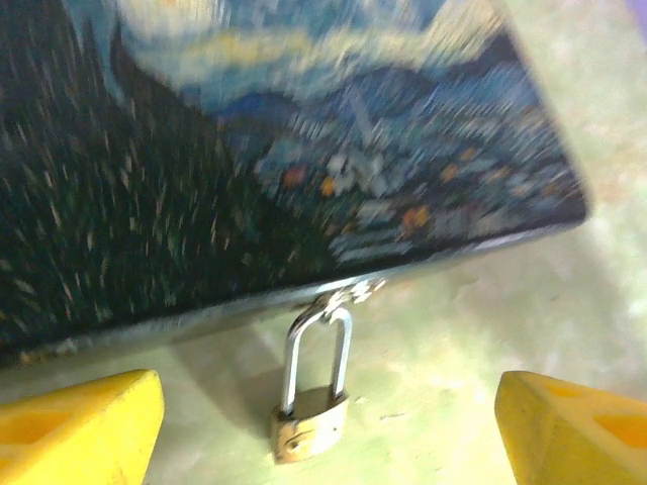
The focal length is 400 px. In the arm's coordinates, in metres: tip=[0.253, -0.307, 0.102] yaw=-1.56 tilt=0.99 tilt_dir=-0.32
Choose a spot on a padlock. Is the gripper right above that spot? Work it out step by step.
Padlock: at (308, 419)
Spot straight below the gripper: (237, 384)
Offset right in the image ≈ 0.023 m
Offset up in the image ≈ -0.013 m
Image right, in the arm's axes = (cos(yaw), sin(yaw)) = (cos(-1.56), sin(-1.56)) = (0.011, -1.000)
Image up, in the arm's axes = (-sin(yaw), cos(yaw)) = (1.000, 0.011)
Move = offset right · image right + offset up · image up = 0.023 · (0.011, -1.000) + (-0.013) · (1.000, 0.011) = (-0.013, -0.023) m
Goal = tip + move = (0.253, -0.307) + (-0.013, -0.023) = (0.240, -0.330) m
Distance to move = √((-0.013)² + (-0.023)²) = 0.026 m
Lined up (within 0.02 m)? 0.026 ≥ 0.02, so no
